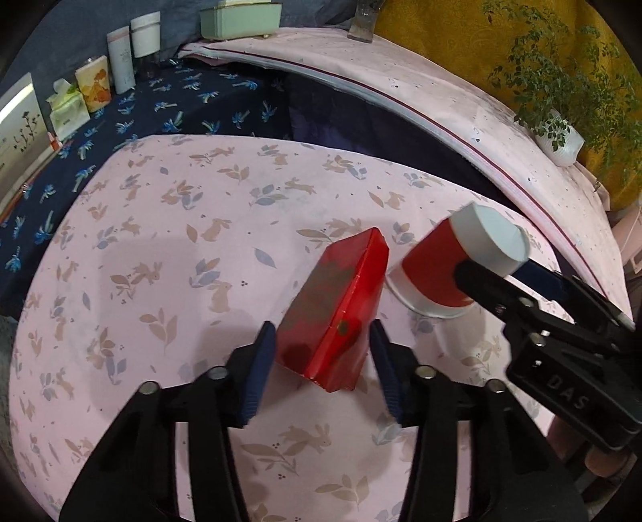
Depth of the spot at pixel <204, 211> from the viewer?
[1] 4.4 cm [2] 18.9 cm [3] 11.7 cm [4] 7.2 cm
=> [2]
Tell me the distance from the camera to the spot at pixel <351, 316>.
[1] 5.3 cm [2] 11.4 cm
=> [2]
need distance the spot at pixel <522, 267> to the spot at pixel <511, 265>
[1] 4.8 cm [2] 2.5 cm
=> [1]
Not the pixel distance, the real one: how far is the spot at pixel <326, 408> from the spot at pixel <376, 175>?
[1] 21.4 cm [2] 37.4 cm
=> [1]
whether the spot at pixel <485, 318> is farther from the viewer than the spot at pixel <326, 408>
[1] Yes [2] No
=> [1]
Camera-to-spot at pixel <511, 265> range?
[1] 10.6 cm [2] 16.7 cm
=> [1]
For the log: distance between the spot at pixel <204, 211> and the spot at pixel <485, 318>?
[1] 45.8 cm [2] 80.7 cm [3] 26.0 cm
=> [3]
